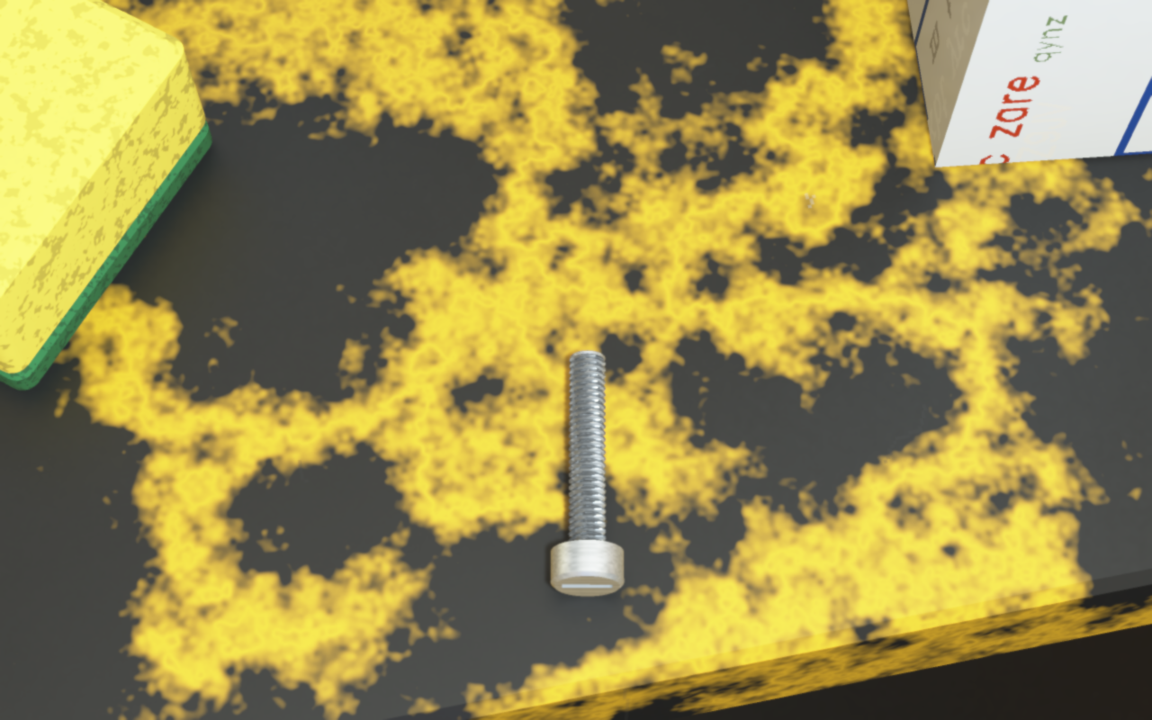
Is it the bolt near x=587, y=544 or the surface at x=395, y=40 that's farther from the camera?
The surface at x=395, y=40.
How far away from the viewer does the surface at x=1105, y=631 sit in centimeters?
About 34.5 centimeters.
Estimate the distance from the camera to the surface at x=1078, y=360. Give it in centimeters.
About 33.7 centimeters.
